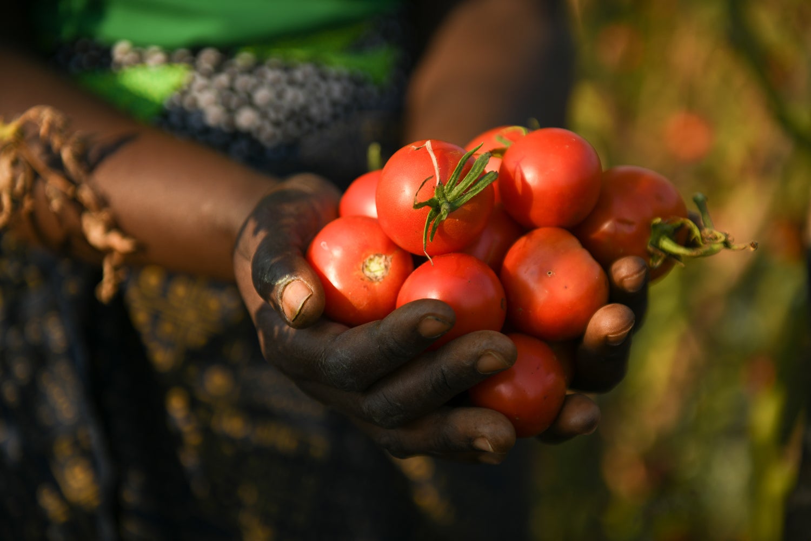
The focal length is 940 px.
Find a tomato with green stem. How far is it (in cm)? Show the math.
Location: (648, 222)
Endpoints: (593, 209), (753, 248)
Span in the image = sqrt((753 - 593)**2 + (248 - 209)**2) = 165 px
Real span ~ 8.0 cm
Distance = focal length * real span / span in the image = 940 * 8.0 / 165 = 45.6 cm
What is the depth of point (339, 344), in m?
0.41
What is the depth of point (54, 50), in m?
0.58
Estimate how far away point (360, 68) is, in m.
0.63
